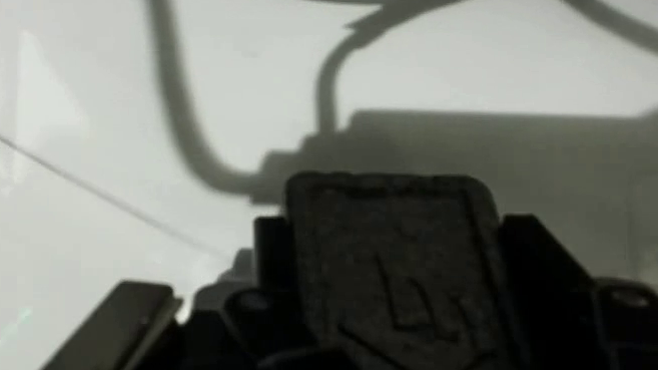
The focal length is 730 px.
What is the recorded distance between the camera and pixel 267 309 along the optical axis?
0.397 ft

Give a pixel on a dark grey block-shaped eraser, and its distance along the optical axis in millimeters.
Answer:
(390,277), 156 millimeters

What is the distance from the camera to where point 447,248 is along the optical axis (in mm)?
162

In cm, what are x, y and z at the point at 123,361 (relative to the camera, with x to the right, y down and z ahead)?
(-2.9, 2.5, 10.3)

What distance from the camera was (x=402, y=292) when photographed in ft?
0.502

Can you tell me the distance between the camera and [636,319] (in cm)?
12.4

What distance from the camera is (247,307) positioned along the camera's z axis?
120 millimetres

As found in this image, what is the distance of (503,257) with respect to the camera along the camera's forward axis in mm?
161

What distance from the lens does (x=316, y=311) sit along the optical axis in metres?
0.149

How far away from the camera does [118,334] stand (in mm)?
110
